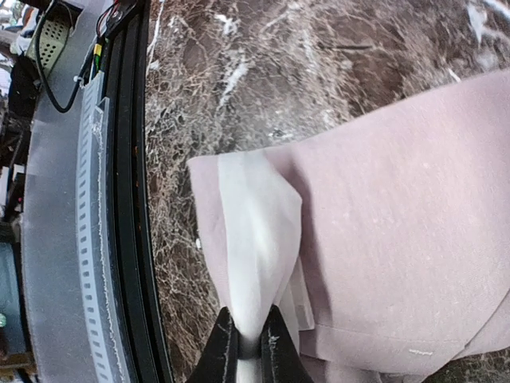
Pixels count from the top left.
Prompt: Along the gripper's pointing direction, would the cloth seen at [402, 187] lie beyond a 1.9 centimetres advance? (Y/N)
Response: N

Prompt: Left or right of the gripper: the cloth seen at [402, 187]?
Response: right

Prompt: Please report the up or down distance, in the wrist camera image, between the gripper's pointing line and the cloth seen at [402, 187]. I need it in cm. Digits only. Count down as positive.
Response: -5.5

